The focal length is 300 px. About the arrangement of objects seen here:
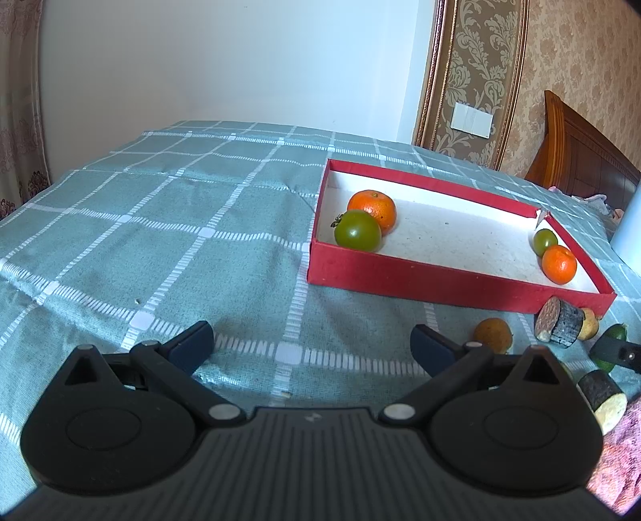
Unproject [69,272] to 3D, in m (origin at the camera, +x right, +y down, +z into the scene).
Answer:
(-0.183, 0.014, 0.170)

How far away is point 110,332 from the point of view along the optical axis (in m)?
0.140

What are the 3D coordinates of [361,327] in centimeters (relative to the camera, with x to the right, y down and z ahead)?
(3.0, 4.4, 17.4)

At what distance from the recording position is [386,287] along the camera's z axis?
19.4cm

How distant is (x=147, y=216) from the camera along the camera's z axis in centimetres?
24.8

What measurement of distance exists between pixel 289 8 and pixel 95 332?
34.74 inches

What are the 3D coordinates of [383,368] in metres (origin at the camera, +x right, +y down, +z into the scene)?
(0.038, 0.062, 0.150)

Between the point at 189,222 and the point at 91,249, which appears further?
the point at 189,222

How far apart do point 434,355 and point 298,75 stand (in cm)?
84.9

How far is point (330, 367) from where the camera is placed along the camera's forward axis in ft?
0.484

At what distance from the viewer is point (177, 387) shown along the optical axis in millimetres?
68

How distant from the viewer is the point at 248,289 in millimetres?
189

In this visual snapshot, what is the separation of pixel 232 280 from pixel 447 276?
142 millimetres

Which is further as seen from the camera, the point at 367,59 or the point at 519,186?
the point at 367,59

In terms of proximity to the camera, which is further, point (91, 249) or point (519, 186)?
point (519, 186)

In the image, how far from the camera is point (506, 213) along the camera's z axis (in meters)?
0.336

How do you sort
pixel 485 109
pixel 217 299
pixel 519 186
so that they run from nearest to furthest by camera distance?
pixel 217 299
pixel 519 186
pixel 485 109

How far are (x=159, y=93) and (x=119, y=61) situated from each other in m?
0.182

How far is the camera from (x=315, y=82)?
767 mm

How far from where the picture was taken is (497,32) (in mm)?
633

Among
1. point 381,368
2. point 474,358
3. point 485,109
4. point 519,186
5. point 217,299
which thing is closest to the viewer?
point 474,358

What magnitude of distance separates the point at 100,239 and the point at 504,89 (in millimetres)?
1149

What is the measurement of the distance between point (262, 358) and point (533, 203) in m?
0.593
